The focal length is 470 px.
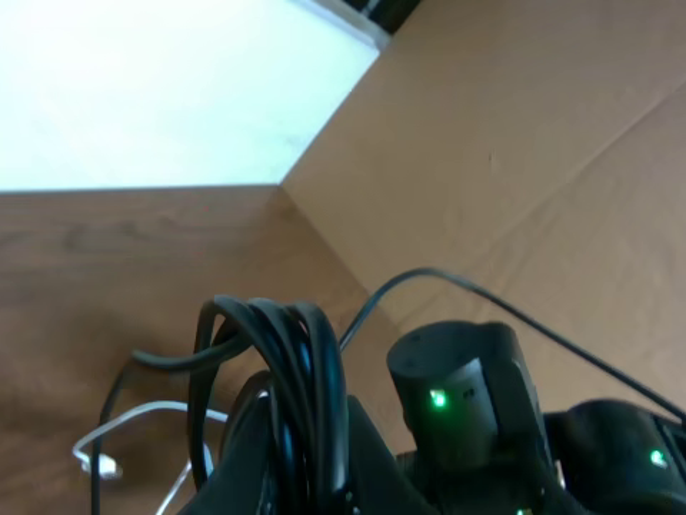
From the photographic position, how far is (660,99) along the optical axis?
71.5 cm

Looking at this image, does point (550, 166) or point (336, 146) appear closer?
point (550, 166)

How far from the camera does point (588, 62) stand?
747 millimetres

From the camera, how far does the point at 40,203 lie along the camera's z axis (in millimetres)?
556

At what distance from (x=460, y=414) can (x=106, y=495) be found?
34.4cm

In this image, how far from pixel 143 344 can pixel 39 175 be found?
25.2 centimetres

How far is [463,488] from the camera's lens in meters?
0.249

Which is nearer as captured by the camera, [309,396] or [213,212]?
[309,396]

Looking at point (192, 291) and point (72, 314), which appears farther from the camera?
point (192, 291)

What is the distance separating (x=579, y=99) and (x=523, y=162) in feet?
0.403

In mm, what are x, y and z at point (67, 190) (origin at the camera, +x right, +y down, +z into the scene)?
(-374, -91, 603)

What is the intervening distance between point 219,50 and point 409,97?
403 millimetres

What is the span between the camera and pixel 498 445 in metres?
0.240

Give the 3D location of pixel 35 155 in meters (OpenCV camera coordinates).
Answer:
(-0.368, -0.122, 0.525)

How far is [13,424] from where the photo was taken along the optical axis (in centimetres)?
38.1

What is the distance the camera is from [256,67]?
27.05 inches

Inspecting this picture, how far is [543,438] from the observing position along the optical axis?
0.769ft
